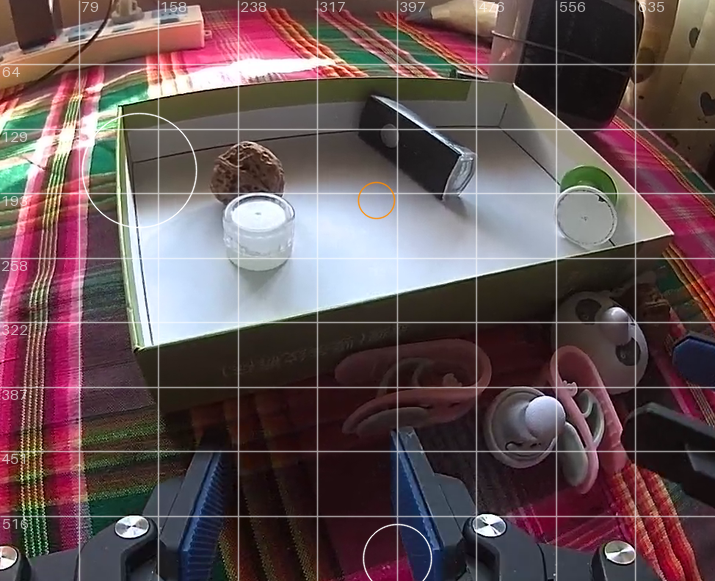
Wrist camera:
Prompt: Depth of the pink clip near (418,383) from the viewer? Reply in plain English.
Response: The pink clip near (418,383) sits about 13.4 cm away.

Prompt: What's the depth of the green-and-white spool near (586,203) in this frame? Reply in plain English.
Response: Looks like 20.1 cm.

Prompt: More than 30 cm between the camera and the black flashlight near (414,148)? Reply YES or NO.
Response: NO.

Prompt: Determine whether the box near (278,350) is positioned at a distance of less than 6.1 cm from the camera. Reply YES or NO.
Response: NO.

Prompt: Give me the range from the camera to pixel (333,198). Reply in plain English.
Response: I'd say 20.6 cm.

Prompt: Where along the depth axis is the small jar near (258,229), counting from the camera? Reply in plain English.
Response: 16.0 cm from the camera.

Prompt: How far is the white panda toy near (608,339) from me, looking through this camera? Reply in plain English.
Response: Estimated at 15.4 cm.

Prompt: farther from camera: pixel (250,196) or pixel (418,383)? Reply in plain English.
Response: It's pixel (250,196).

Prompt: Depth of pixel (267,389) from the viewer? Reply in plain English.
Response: I'd say 13.9 cm.

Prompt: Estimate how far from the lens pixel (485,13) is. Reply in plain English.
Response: It's 44.2 cm away.

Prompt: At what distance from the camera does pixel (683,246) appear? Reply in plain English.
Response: It's roughly 25.2 cm from the lens.

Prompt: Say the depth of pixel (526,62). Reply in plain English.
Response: 28.3 cm or so.

